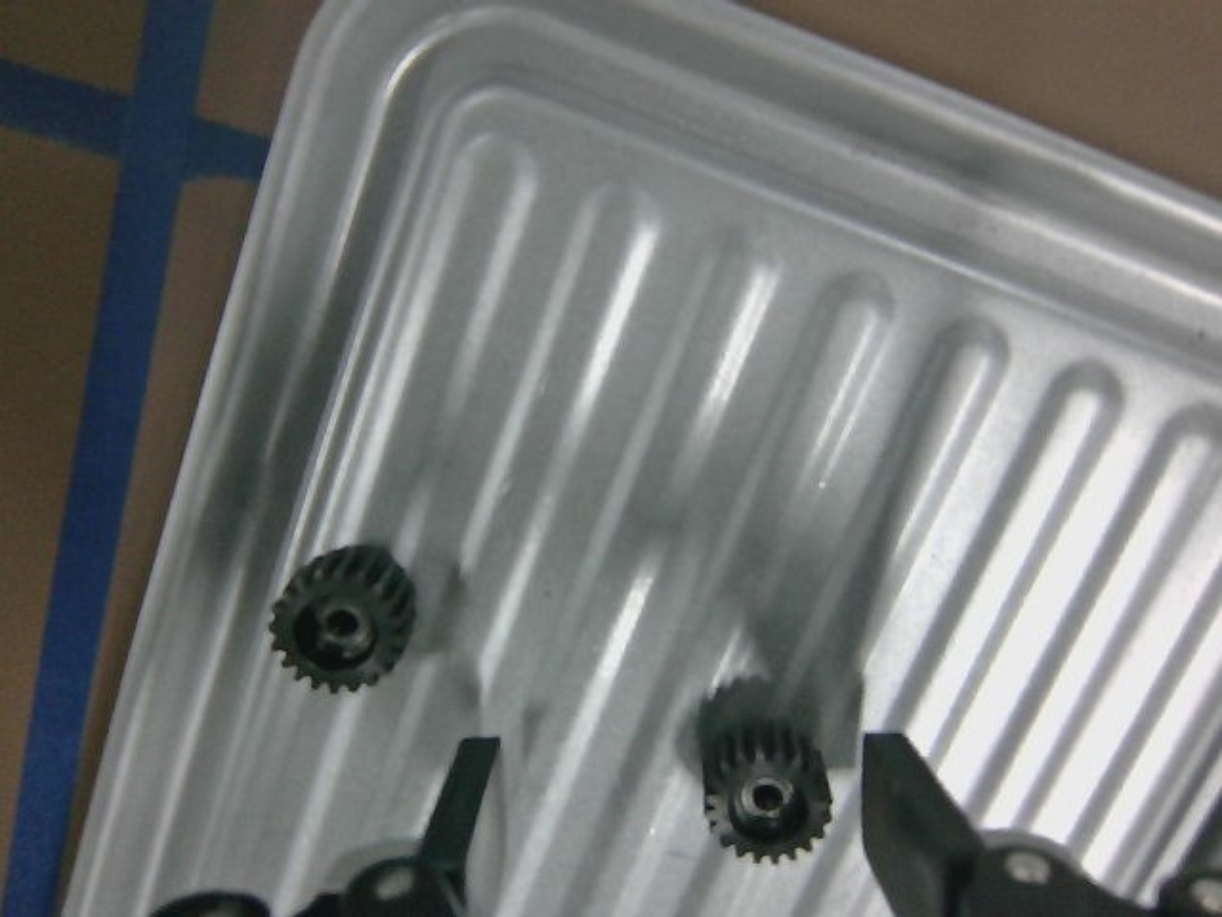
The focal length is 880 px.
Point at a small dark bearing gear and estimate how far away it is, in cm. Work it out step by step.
Pixel: (346, 610)
Edge pixels: (290, 666), (402, 570)
Apparent size = sqrt((402 - 290)**2 + (666 - 570)**2) = 148 px
True size ~ 2.3 cm
Distance from the camera = focal length * true size / apparent size = 880 * 2.3 / 148 = 13.7 cm
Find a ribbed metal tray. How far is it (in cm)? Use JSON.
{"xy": [722, 352], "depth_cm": 14.4}
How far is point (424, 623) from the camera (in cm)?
15.4
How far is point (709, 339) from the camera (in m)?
0.143
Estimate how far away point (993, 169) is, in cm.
13.7
